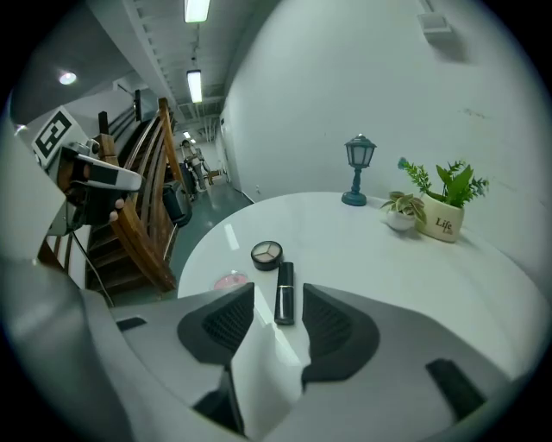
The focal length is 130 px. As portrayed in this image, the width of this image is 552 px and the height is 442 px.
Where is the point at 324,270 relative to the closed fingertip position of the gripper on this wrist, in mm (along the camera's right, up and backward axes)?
(71, -19, -69)

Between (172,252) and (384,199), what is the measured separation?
6.557 ft

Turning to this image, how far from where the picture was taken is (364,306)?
0.207 feet

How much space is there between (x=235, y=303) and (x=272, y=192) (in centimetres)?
133.6

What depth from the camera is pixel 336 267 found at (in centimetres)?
17.8

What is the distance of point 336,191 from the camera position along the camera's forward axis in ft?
2.05

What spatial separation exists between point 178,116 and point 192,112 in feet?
1.34

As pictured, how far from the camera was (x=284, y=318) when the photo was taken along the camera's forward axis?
114 millimetres

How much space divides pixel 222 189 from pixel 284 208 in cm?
382.5

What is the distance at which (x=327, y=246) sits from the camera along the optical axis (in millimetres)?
218

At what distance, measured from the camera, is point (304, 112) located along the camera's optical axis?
62.1cm

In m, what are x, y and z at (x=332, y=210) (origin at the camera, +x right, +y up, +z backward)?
(0.140, 0.028, -0.333)

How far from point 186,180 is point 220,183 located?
155.7 centimetres

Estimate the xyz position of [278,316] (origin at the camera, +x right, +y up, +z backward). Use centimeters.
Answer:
(-0.2, -9.8, -11.5)

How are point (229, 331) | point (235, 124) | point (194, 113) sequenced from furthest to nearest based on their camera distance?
1. point (194, 113)
2. point (235, 124)
3. point (229, 331)

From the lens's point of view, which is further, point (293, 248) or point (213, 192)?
point (213, 192)

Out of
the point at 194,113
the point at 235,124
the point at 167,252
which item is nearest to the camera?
the point at 167,252

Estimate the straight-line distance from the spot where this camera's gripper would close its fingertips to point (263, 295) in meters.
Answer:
0.06

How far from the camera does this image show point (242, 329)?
8.9cm

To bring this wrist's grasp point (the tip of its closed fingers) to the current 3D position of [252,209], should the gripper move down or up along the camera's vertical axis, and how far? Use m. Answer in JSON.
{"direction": "up", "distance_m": 0.087}

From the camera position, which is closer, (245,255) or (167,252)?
(245,255)

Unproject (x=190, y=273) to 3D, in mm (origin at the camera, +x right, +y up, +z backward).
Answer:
(-150, -87, -183)

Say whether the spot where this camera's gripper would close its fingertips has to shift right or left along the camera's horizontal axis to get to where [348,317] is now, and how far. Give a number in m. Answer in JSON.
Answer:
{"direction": "right", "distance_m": 0.044}

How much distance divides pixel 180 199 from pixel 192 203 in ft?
3.53

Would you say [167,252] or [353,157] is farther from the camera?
[167,252]

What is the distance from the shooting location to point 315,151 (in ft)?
2.19

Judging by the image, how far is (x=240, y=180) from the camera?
9.014 ft
